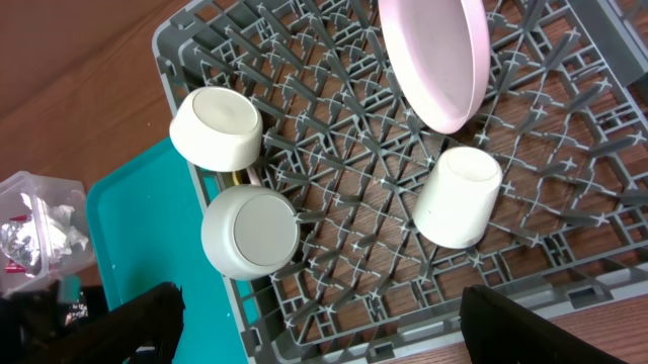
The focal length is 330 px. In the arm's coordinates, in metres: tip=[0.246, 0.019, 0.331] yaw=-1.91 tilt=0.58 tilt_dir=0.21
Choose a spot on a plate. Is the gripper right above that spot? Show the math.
Plate: at (434, 55)
Going straight down, the gripper lands at: (408, 226)
Offset right in the picture: about 0.032 m
Offset up in the picture: about 0.179 m
Picture right, in the arm's axes = (cos(yaw), sin(yaw)) = (cos(-1.91), sin(-1.91)) = (-0.333, -0.943)
Picture up, in the arm's axes = (-sin(yaw), cos(yaw)) = (0.943, -0.333)
Move = offset right * picture right + offset up * picture up = 0.032 * (-0.333, -0.943) + 0.179 * (0.943, -0.333) = (0.158, -0.090) m
New position = tip + move = (0.246, 0.019) + (0.158, -0.090) = (0.404, -0.071) m
Length of the move = sqrt(0.158^2 + (-0.090)^2) = 0.182 m
Lined up (within 0.02 m)? 0.182 >= 0.02, so no
